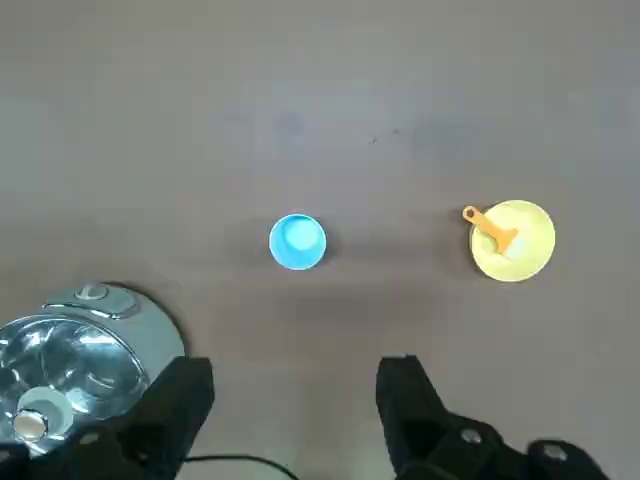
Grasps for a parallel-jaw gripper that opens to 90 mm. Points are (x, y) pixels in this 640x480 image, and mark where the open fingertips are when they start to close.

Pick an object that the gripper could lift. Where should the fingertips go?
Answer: [[266, 244], [329, 251]]

